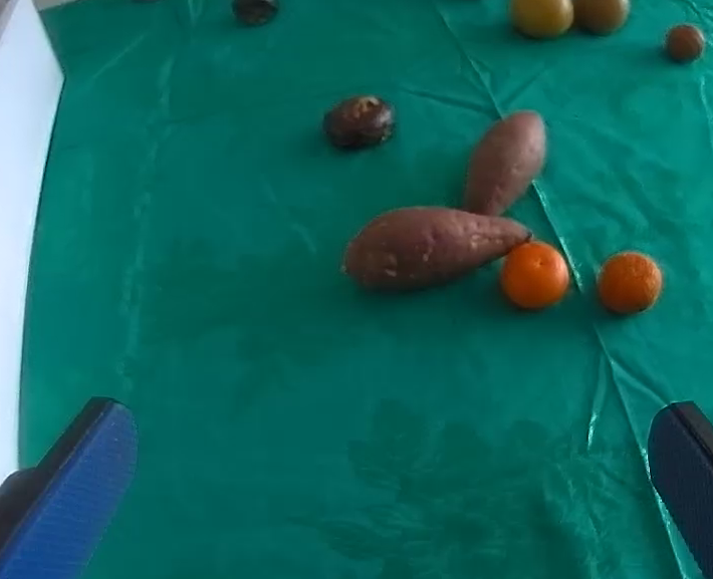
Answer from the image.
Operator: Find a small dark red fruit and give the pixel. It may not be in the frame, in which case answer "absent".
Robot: <684, 43>
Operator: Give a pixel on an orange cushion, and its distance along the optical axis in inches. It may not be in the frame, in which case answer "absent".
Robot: absent
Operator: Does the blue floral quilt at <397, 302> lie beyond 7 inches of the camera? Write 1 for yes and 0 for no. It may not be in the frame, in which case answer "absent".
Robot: absent
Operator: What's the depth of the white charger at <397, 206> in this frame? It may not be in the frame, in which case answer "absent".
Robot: absent
